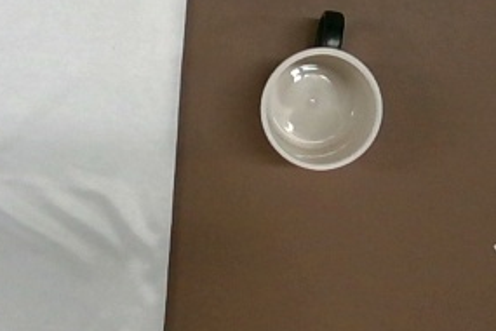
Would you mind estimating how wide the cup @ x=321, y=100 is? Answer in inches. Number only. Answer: 4
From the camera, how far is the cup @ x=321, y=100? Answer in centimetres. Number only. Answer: 60
